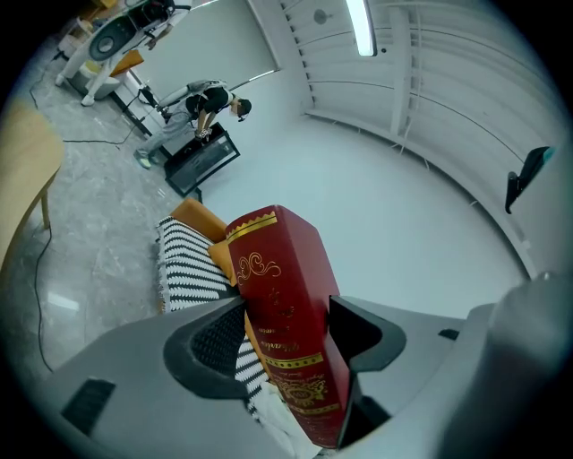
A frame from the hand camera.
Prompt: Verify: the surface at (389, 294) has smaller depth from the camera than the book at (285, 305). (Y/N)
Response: N

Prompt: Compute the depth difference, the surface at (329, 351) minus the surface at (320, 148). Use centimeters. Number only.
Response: -162.6

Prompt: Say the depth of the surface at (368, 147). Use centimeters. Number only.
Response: 144.3

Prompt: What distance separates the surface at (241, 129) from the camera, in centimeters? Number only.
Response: 200.4

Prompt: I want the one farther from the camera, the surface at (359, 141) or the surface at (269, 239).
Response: surface at (359, 141)

